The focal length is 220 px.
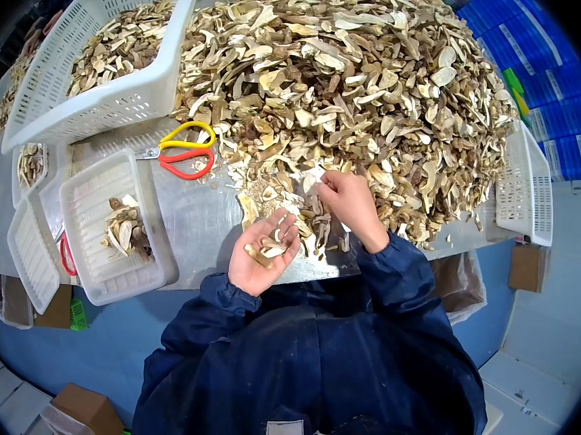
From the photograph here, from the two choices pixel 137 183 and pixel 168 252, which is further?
pixel 168 252

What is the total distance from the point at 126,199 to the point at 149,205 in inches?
1.99

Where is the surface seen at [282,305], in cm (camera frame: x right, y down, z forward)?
(-1.5, 16.9, 40.9)

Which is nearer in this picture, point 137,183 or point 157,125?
point 137,183

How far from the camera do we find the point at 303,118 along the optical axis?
33.9cm

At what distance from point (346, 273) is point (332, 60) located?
386 mm

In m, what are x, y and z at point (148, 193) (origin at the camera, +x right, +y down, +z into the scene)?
(-0.260, -0.048, 0.351)

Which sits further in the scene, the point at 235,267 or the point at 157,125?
the point at 157,125

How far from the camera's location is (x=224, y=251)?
380 millimetres

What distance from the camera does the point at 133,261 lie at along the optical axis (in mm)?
345

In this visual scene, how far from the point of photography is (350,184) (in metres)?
0.31

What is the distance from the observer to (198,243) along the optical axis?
0.37m

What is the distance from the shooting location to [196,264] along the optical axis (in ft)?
1.22

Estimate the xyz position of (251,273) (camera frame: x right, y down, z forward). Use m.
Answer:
(-0.058, 0.082, 0.318)

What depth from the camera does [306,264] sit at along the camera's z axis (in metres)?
0.41

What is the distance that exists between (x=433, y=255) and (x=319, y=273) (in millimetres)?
314

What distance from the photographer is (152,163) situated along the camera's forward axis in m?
0.35

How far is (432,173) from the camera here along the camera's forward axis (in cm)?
35.3

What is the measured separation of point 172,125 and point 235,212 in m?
0.21

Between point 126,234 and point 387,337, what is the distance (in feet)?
1.44

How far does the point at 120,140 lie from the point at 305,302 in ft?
1.64
